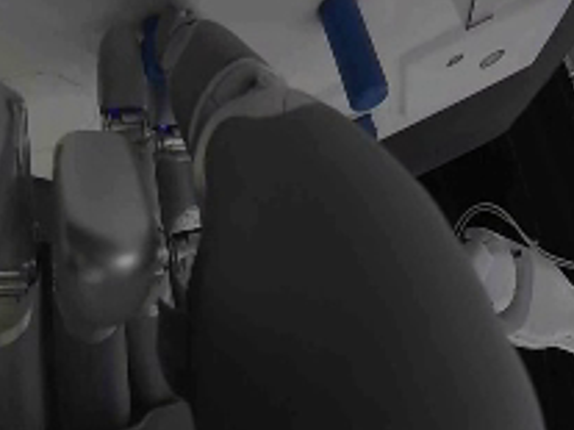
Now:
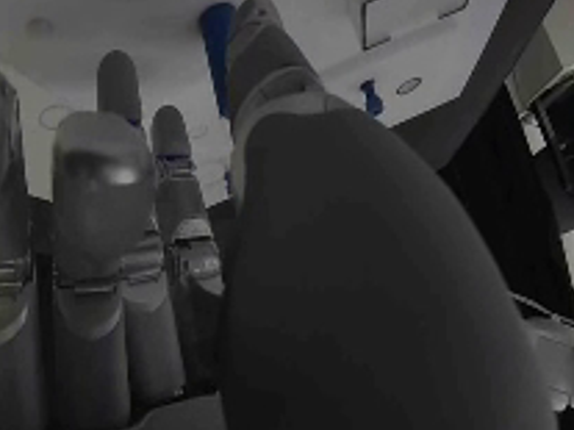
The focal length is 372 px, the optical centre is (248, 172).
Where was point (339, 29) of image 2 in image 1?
[438, 6]
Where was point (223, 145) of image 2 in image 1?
hidden
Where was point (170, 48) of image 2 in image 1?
[283, 36]
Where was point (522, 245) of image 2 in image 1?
out of view
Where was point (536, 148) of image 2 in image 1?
out of view
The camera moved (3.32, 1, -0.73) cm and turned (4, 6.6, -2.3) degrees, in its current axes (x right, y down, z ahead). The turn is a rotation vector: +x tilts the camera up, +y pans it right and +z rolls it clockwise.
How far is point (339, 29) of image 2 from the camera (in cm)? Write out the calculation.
Match in image 1: (438, 6)
Lens distortion: too large to triangulate
Estimated depth ≈ 20.5 cm
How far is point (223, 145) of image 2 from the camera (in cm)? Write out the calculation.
Match in image 1: hidden, so can't triangulate
Estimated depth ≈ 28.8 cm
